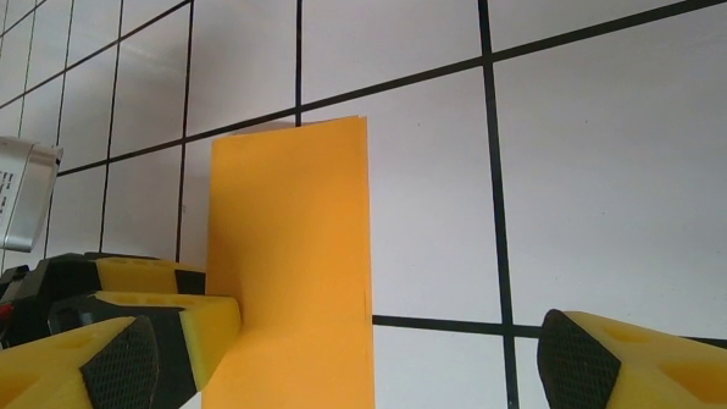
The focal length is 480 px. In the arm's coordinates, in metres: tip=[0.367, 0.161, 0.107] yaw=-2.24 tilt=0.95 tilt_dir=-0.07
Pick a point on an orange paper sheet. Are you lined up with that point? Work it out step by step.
Orange paper sheet: at (292, 388)
Going straight down, the gripper lands at: (519, 317)
Error right in the image ≈ -0.108 m
Error up in the image ≈ -0.032 m
Image right, in the arm's axes = (cos(yaw), sin(yaw)) = (cos(-2.24), sin(-2.24)) = (-0.620, -0.784)
Image up, in the arm's axes = (-sin(yaw), cos(yaw)) = (0.784, -0.620)
Move = error right × image right + error up × image up = -0.108 × (-0.620, -0.784) + (-0.032) × (0.784, -0.620) = (0.042, 0.105) m
Goal = tip + move = (0.367, 0.161) + (0.042, 0.105) = (0.409, 0.266) m
Distance to move = √(0.042² + 0.105²) = 0.113 m
Lined up (within 0.02 m)? 0.113 ≥ 0.02, so no
